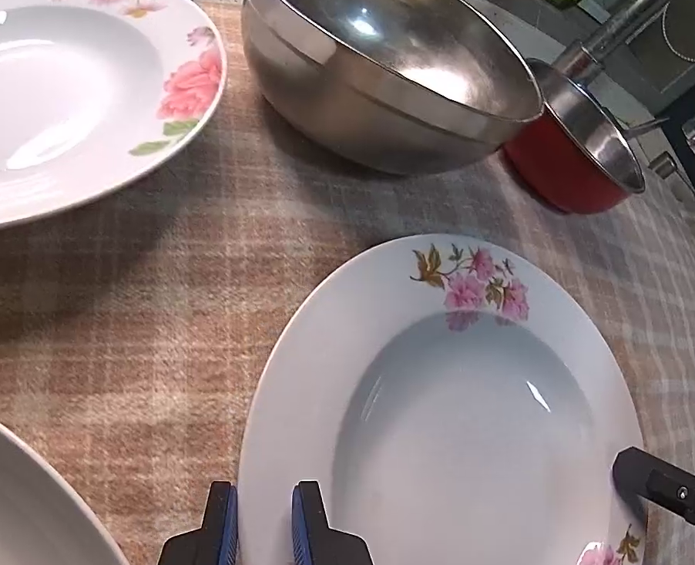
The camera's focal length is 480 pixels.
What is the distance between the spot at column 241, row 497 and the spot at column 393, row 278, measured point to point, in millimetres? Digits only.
93
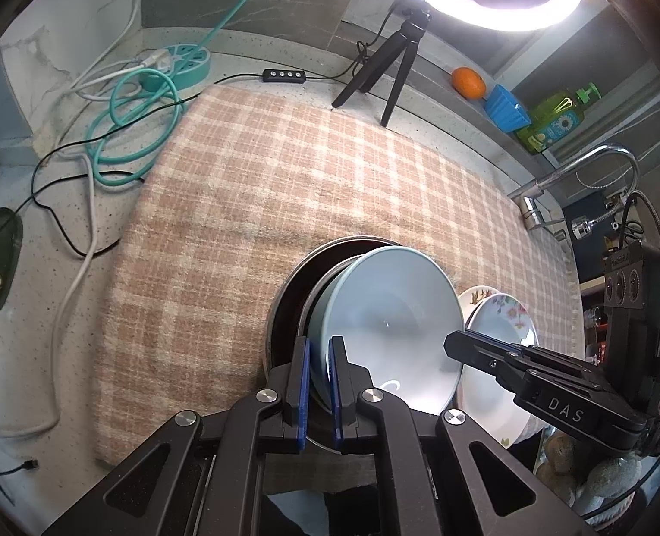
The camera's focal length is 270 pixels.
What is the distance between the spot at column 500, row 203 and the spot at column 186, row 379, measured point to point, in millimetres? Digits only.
530
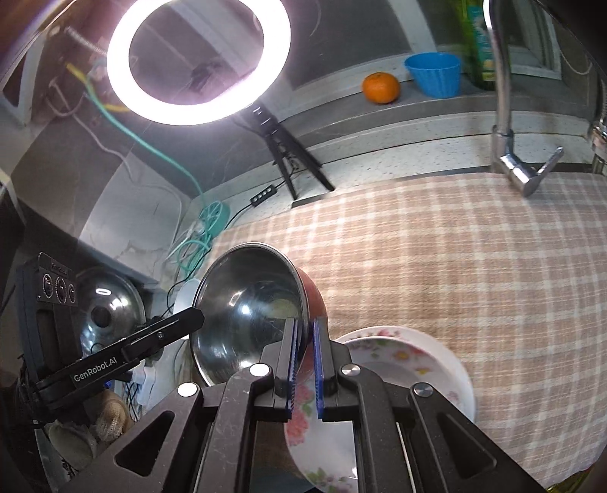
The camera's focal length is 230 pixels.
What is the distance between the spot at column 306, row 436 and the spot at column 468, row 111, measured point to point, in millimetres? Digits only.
569
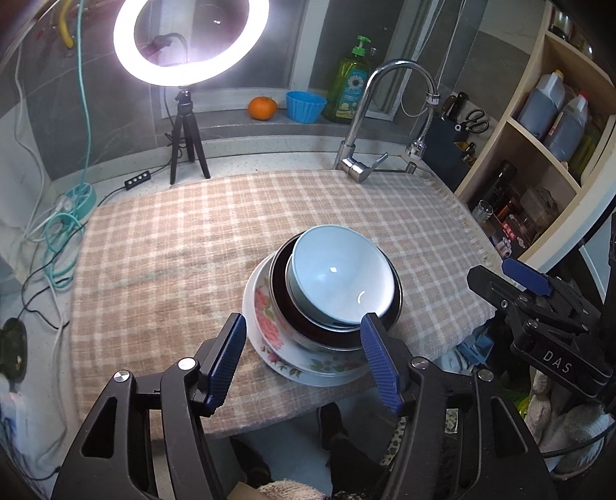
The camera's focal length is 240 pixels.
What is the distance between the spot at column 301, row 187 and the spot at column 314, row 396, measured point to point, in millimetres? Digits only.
387
